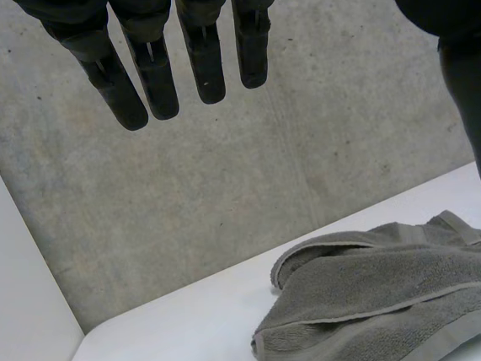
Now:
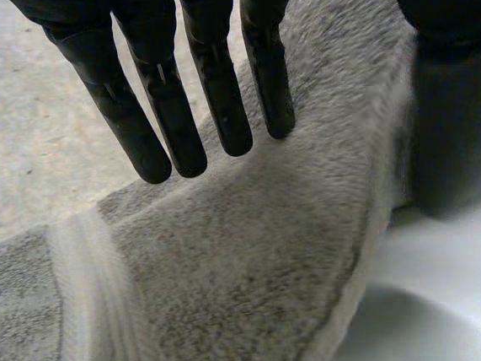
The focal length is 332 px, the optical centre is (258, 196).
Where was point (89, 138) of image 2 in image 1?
[260, 194]
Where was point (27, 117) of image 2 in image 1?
[218, 184]
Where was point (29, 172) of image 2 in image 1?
[221, 224]
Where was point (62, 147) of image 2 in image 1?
[242, 203]
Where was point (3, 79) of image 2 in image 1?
[203, 159]
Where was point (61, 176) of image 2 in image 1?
[241, 225]
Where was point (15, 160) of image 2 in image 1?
[212, 217]
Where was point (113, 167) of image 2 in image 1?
[277, 214]
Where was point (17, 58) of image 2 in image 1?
[210, 142]
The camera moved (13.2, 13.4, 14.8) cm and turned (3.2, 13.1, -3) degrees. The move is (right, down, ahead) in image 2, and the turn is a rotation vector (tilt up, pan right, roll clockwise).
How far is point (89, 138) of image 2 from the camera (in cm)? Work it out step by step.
Match in image 1: (260, 194)
Lens distortion: small
Without the rotation = (260, 194) rotated by (-3.2, -13.1, 3) degrees = (182, 211)
Disparity in x = 182 - 89 = 93 px
Pixels from centre = 182 - 258 = -76 px
Depth = (focal length * move right - pixels from centre * move ahead) / disparity = (332 * 13.2 - (-76) * 14.8) / 93 = (4382.4 - (-1124.8)) / 93 = 5507.2 / 93 = 59.2 cm
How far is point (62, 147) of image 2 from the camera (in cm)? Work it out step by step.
Match in image 1: (242, 203)
Lens distortion: small
Without the rotation = (242, 203) rotated by (-3.2, -13.1, 3) degrees = (163, 219)
Disparity in x = 163 - 62 = 101 px
Pixels from centre = 163 - 258 = -95 px
Depth = (focal length * move right - pixels from centre * move ahead) / disparity = (332 * 13.2 - (-95) * 14.8) / 101 = (4382.4 - (-1406)) / 101 = 5788.4 / 101 = 57.3 cm
